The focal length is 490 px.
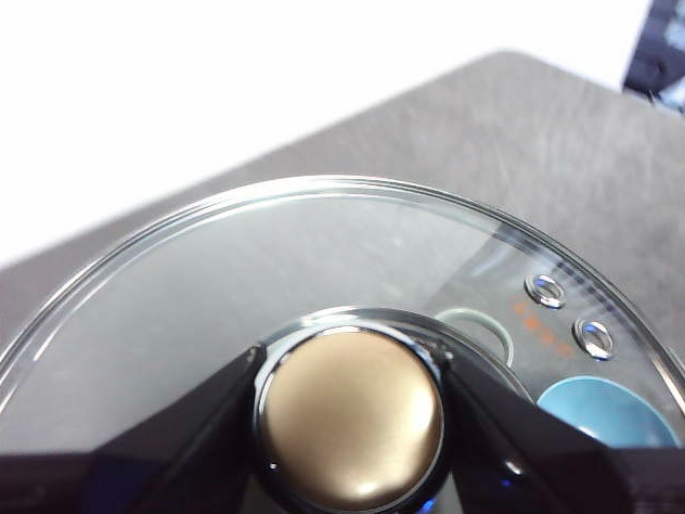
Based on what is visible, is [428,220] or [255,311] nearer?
[255,311]

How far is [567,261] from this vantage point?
8.01 inches

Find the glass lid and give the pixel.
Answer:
(267, 279)

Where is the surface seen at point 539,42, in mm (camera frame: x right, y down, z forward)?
(427, -465, 1069)

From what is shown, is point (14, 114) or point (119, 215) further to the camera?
point (119, 215)

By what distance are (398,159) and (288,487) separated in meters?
0.69

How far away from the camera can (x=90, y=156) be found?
61.4 cm

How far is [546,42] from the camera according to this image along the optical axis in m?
1.09

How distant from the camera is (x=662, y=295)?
0.56 meters

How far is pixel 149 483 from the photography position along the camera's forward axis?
69 mm

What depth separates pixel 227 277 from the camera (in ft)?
1.72

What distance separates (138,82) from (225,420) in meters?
0.60

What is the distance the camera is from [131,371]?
1.472 feet

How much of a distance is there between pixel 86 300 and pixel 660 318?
0.57 meters

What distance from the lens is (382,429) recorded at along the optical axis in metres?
0.10

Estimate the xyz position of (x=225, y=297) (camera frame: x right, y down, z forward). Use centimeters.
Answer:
(-12.1, 4.2, 51.4)

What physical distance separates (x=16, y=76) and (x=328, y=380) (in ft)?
1.87

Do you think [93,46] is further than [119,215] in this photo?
No
